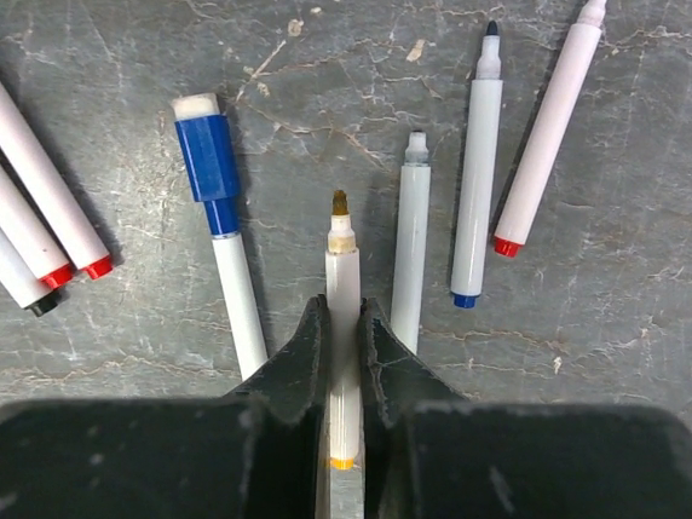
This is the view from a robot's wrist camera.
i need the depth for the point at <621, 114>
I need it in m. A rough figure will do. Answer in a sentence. From the viewpoint of this photo, the point at <621, 114> is 0.15m away.
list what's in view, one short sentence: Several white markers with colored ends on a gray cracked-looking surface, plus black gripper fingers.
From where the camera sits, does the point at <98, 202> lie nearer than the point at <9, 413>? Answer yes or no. No.
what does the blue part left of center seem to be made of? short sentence It looks like plastic.
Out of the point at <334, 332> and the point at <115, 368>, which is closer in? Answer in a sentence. In this photo, of the point at <334, 332> and the point at <115, 368>, the one closer to the camera is the point at <334, 332>.
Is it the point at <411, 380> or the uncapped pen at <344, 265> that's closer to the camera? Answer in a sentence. When the point at <411, 380> and the uncapped pen at <344, 265> are compared by distance to the camera, the closer is the point at <411, 380>.
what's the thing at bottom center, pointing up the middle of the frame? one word marker
